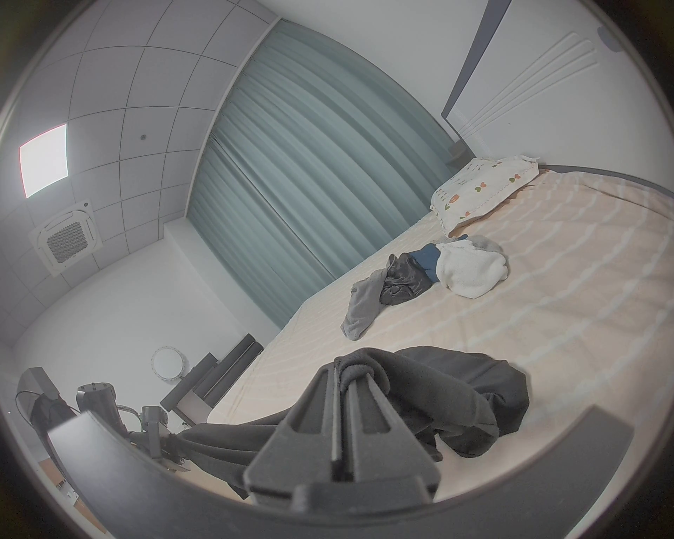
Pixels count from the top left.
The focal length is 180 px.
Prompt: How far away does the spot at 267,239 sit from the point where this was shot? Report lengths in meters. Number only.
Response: 2.20

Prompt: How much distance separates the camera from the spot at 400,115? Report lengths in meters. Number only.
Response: 1.14

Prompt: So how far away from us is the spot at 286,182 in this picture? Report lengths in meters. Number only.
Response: 1.75

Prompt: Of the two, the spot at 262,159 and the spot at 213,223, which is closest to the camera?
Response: spot at 262,159

